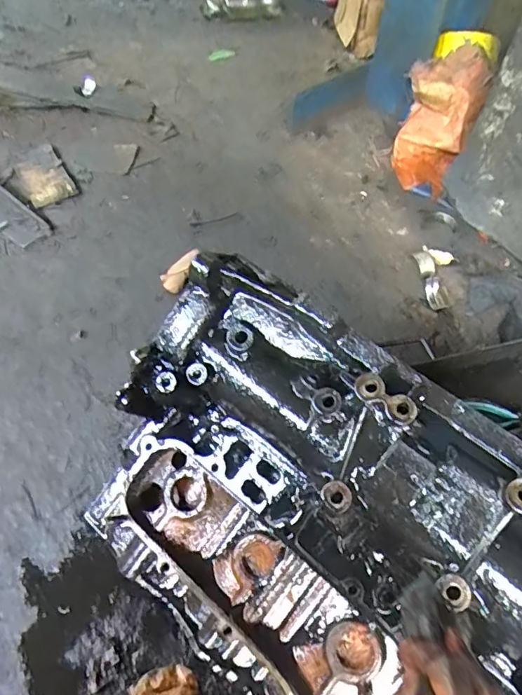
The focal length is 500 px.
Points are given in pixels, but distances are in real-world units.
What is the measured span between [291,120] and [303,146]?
7.1 centimetres

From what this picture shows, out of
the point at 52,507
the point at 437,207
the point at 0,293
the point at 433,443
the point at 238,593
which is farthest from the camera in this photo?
the point at 437,207

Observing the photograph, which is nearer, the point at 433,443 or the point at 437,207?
the point at 433,443

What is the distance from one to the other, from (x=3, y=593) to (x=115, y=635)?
170 millimetres

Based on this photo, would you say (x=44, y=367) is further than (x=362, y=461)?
Yes

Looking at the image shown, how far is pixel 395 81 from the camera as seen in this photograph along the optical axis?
4.183ft

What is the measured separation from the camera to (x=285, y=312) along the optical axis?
0.46m

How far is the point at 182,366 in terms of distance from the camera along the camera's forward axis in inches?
18.09

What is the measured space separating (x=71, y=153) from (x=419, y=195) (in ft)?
2.67

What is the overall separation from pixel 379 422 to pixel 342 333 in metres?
0.08

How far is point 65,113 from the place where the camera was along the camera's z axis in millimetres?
1315

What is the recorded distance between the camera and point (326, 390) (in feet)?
1.34

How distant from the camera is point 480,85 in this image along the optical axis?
1.17 metres

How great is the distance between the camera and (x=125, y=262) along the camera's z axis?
1.08 m

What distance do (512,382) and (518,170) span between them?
1.449 ft

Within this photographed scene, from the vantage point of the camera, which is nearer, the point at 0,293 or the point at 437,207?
the point at 0,293

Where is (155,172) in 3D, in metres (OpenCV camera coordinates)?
(-0.248, -0.411, 1.180)

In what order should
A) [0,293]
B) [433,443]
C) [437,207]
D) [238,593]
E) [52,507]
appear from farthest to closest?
[437,207] > [0,293] > [52,507] > [238,593] > [433,443]

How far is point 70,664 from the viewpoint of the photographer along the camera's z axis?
0.63m

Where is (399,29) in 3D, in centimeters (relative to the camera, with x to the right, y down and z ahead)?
(32.7, -75.2, 118.4)

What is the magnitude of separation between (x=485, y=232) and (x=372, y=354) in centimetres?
79.6

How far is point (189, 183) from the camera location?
1146 millimetres

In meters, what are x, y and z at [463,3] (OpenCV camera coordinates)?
(0.465, -0.790, 1.152)
